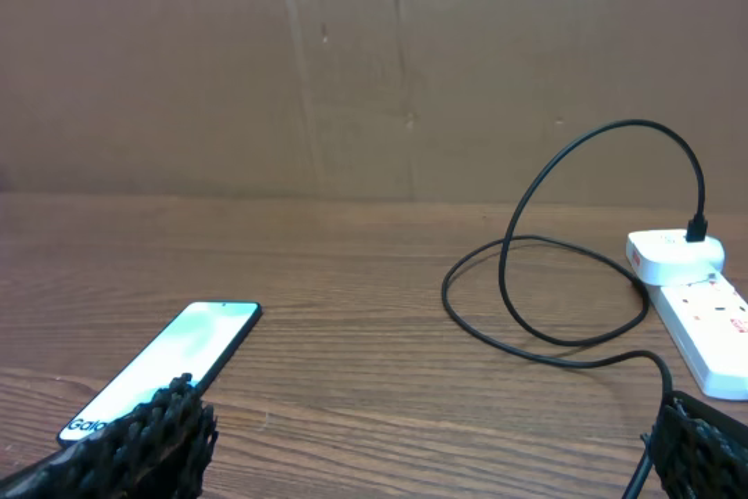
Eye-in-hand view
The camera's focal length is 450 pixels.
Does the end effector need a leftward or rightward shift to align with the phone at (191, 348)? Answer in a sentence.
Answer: From the hand's current position, the phone at (191, 348) is to the left.
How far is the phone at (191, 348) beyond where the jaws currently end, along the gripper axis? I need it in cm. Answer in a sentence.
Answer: The remaining forward travel before the fingers are even with the phone at (191, 348) is 23.0 cm.
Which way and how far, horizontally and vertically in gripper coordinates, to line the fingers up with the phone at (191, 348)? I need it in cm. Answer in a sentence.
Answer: The alignment correction needed for the phone at (191, 348) in the gripper's own frame is 20.7 cm left and 15.9 cm down.
